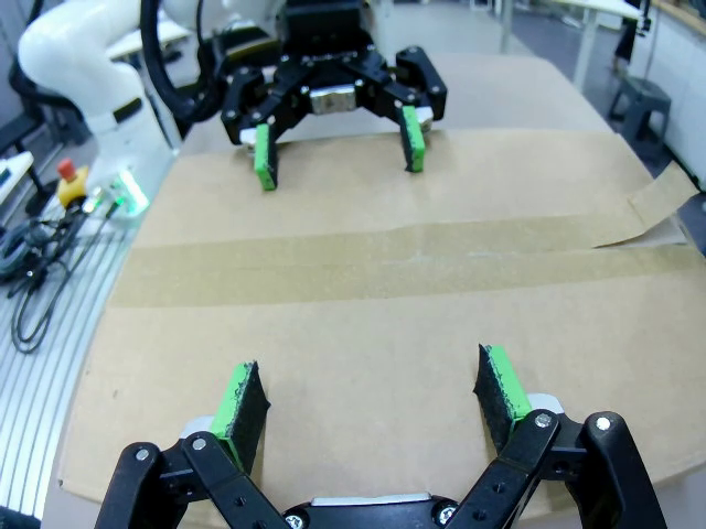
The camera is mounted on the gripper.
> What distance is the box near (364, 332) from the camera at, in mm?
175
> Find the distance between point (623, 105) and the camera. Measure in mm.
1705
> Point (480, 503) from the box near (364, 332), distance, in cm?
11.0
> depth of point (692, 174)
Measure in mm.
1597
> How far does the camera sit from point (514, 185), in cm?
22.8
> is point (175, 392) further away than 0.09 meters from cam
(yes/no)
Yes.
